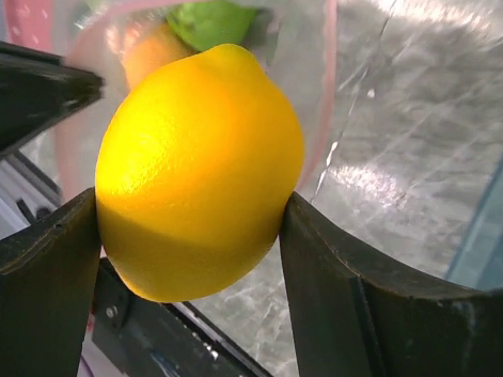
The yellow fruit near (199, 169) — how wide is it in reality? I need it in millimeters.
~74 millimeters.

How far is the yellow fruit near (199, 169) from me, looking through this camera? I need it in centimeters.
~11.5 centimeters.

